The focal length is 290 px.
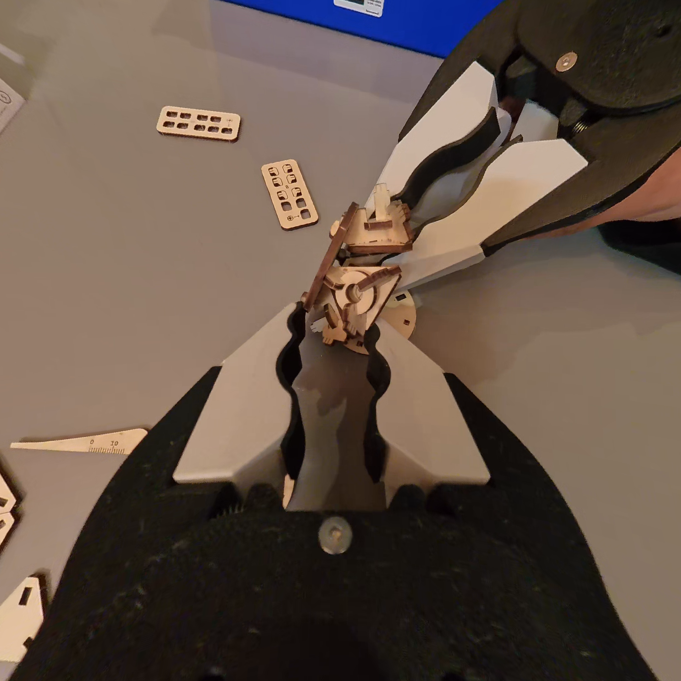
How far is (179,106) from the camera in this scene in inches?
8.17

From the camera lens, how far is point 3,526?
12.3 cm

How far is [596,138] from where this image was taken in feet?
0.32

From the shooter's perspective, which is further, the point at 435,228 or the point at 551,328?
the point at 551,328

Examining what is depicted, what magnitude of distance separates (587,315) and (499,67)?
14.9 centimetres

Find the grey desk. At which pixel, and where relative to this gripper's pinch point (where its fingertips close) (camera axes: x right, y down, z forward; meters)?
[110,258], offset (-0.134, -0.034, 0.014)

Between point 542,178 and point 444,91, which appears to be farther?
point 444,91

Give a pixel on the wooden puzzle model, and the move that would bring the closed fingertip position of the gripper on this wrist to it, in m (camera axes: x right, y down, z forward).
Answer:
[353,294], offset (0.005, -0.004, -0.038)

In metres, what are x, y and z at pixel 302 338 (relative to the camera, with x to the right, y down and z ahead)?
(-0.015, -0.001, 0.110)

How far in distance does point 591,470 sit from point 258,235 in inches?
9.15

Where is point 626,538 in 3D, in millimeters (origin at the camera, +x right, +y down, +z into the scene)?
(144, 100, 144)

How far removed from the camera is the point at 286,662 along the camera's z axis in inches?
1.48

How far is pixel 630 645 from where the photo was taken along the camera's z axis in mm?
42

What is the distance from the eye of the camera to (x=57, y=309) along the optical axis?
155mm

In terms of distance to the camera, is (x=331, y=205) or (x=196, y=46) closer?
(x=331, y=205)

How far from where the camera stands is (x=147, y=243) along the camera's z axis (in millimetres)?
172

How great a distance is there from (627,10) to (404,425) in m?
0.15

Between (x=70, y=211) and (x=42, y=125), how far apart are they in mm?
77

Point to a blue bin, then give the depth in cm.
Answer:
[331, 18], 24.1 cm

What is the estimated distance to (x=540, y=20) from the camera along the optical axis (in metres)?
0.10
